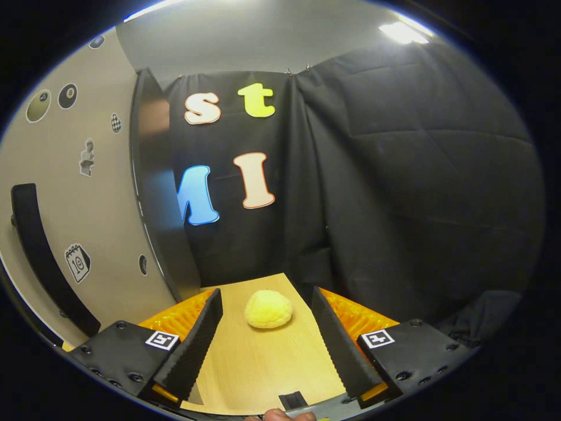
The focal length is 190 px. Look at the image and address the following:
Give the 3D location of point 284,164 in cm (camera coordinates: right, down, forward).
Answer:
(0.9, -10.8, 37.2)

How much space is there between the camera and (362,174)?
306 millimetres

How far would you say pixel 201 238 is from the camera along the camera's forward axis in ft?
1.08

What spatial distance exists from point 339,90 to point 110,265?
44.6 cm

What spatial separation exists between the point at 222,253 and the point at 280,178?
0.676 ft

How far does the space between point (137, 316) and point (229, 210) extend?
27.8 cm

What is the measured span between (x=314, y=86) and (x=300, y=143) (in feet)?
0.56

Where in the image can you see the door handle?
(45, 257)

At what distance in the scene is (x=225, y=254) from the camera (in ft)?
1.15

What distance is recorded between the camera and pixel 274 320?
216mm

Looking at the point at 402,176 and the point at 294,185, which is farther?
the point at 294,185

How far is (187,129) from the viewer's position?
0.971ft

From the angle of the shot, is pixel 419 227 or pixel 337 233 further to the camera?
pixel 337 233

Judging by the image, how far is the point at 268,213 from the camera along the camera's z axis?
0.37 m

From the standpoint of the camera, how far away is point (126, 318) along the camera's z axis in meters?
0.07

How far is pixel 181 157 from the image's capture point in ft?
0.98

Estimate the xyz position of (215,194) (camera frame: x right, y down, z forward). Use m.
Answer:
(-0.120, -0.035, 0.332)

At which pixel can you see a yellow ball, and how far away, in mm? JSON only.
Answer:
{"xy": [268, 309], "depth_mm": 218}
